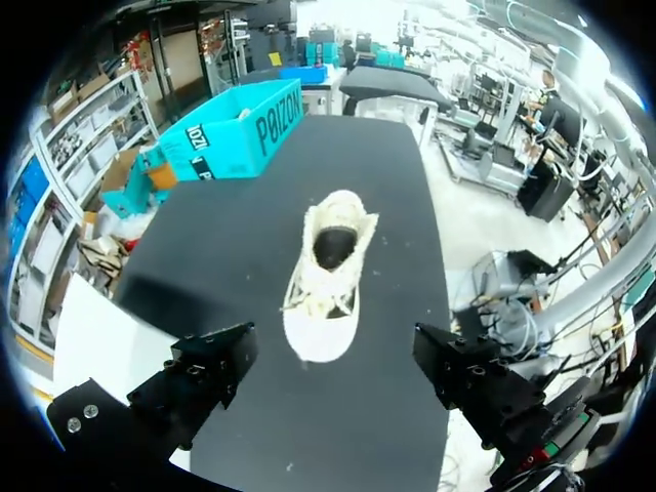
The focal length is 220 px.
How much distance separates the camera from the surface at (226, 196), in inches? 17.1 in
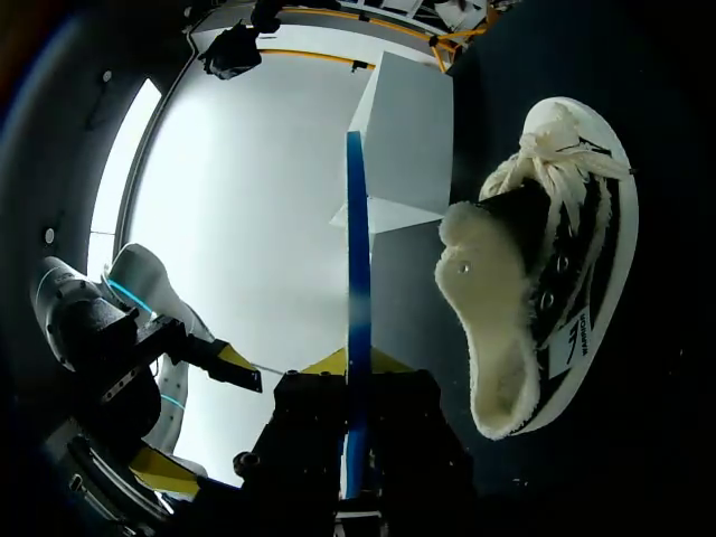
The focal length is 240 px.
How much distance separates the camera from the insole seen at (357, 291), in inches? 3.3 in
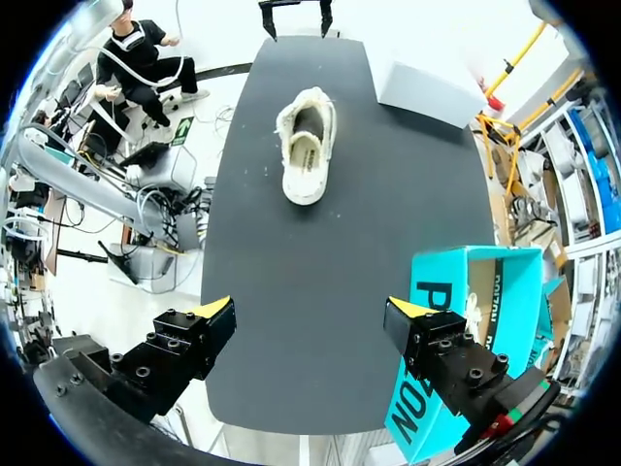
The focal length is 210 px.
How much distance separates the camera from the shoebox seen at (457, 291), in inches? 8.3 in
